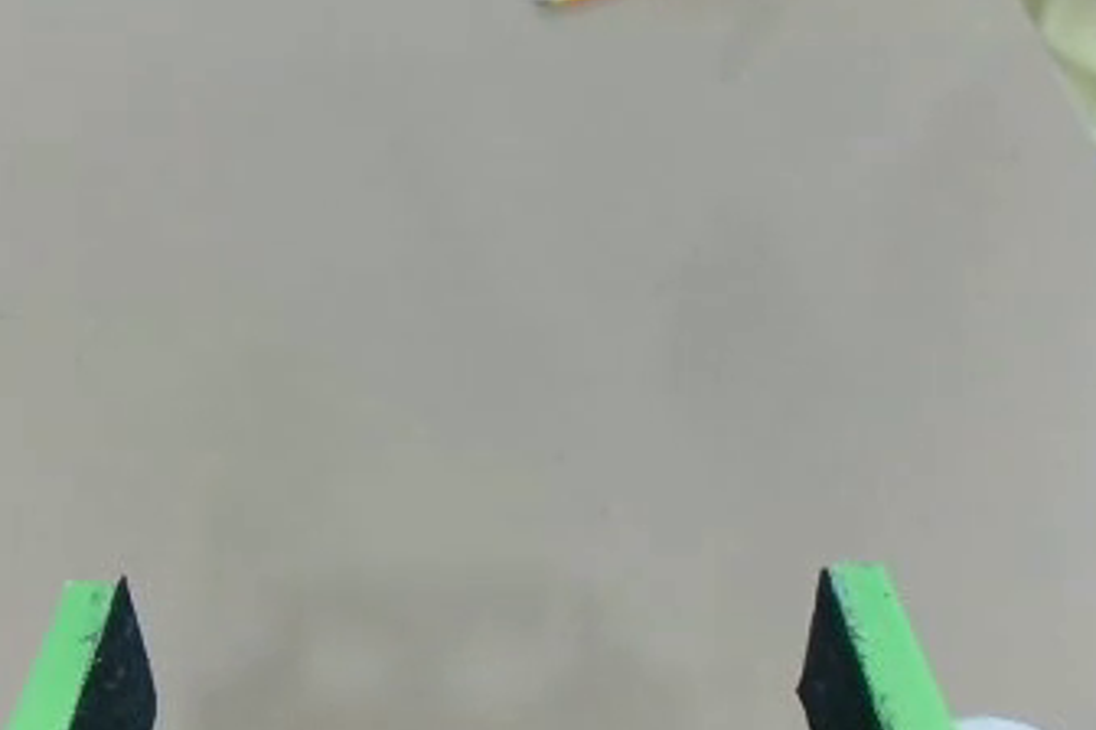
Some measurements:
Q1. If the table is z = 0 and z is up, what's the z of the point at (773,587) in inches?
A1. 0.0 inches

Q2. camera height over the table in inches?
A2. 16.4 inches

